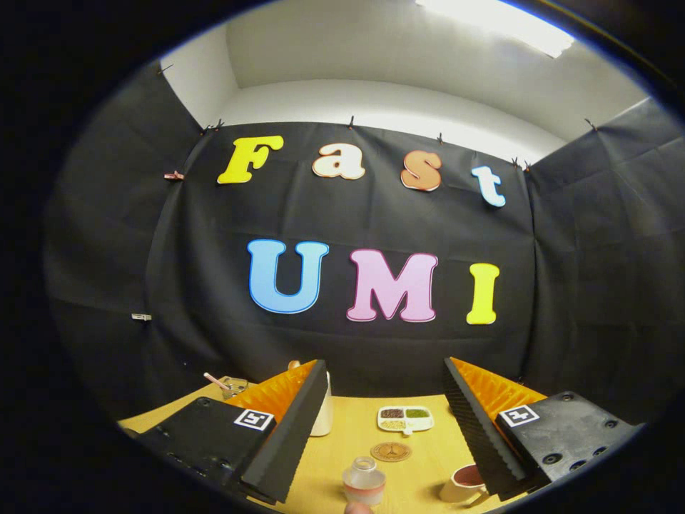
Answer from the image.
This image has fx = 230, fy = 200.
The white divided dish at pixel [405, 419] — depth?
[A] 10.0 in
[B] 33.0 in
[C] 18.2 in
C
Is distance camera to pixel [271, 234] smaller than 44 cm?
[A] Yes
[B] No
B
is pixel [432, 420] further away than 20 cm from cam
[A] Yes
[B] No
A
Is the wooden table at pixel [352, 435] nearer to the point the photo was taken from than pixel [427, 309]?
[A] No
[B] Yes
B
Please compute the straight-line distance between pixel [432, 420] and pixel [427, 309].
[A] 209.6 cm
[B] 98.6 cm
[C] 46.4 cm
C
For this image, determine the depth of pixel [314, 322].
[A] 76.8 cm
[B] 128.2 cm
A
